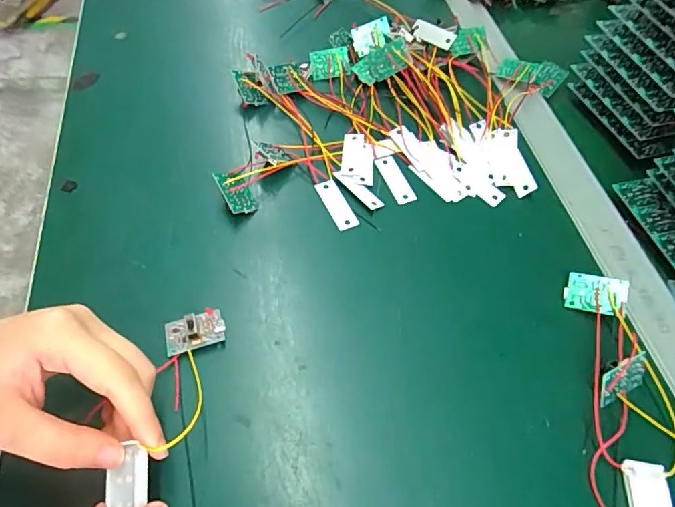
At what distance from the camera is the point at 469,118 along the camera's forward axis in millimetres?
400

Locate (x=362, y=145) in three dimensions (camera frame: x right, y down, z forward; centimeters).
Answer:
(2.1, -9.2, 39.4)

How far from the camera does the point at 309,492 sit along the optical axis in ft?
0.840

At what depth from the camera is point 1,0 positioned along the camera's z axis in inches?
67.86

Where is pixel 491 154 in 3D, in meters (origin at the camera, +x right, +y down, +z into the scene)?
(0.125, -0.081, 0.385)

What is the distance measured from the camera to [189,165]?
390 millimetres

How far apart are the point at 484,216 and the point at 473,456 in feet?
0.577

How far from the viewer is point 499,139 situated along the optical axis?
386 mm

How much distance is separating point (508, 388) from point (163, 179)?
300 millimetres

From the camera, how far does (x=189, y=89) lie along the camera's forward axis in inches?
17.18

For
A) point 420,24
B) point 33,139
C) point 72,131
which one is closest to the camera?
point 72,131

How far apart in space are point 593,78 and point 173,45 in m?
0.409

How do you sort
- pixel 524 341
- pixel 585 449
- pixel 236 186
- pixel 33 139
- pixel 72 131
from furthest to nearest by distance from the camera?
pixel 33 139 > pixel 72 131 > pixel 236 186 > pixel 524 341 > pixel 585 449

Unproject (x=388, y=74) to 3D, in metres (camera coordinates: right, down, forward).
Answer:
(0.046, -0.165, 0.427)

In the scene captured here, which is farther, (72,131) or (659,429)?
(72,131)

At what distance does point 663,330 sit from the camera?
325 mm

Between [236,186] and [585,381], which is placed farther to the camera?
[236,186]

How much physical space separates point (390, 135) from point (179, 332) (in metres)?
0.235

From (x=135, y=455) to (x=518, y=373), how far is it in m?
0.226

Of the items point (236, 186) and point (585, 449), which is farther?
point (236, 186)

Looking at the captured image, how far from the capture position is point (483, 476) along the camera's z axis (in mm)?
270

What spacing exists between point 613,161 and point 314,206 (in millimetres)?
265

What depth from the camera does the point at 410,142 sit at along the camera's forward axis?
39.9 cm
